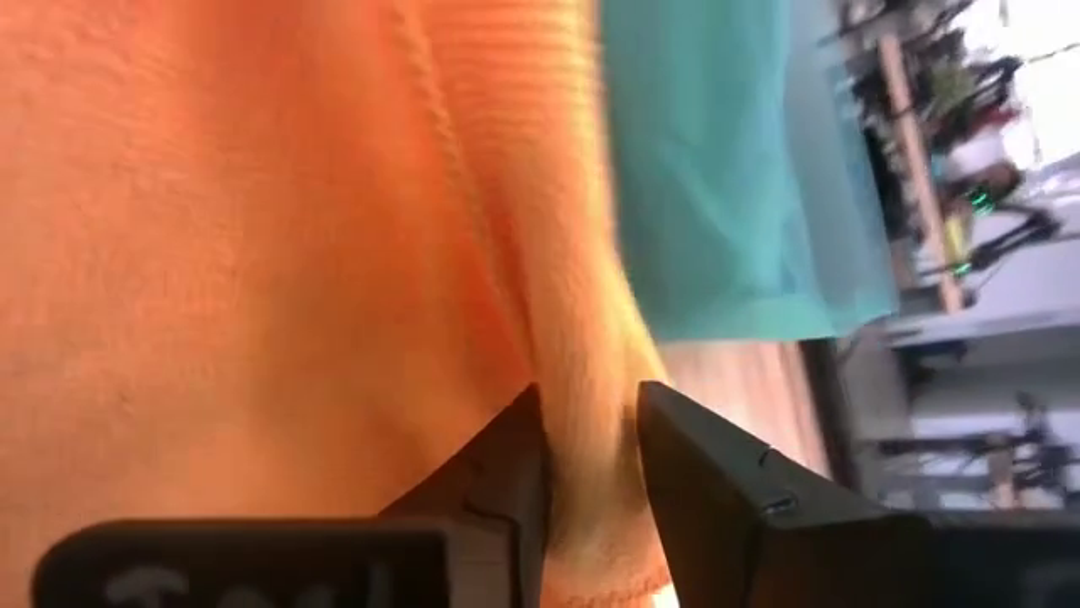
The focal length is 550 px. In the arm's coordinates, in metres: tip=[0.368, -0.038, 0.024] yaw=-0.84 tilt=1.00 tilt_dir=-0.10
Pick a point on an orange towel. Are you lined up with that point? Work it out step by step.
Orange towel: at (588, 365)
Spot straight below the gripper: (455, 408)
Gap right in the picture ≈ -0.015 m, ignoring height (the point only appears right of the landing spot because of the viewpoint)
Gap up in the picture ≈ 0.004 m
Picture right, in the arm's axes = (cos(yaw), sin(yaw)) = (cos(-0.84), sin(-0.84)) = (0.667, -0.745)
Picture up, in the arm's axes = (-sin(yaw), cos(yaw)) = (0.745, 0.667)
Move = gap right · picture right + gap up · picture up = -0.015 · (0.667, -0.745) + 0.004 · (0.745, 0.667) = (-0.007, 0.014) m
Goal = tip + move = (0.368, -0.038) + (-0.007, 0.014) = (0.361, -0.024) m
Length of the move = √((-0.007)² + 0.014²) = 0.016 m
Lined up (within 0.02 m)? 0.016 < 0.02, so yes
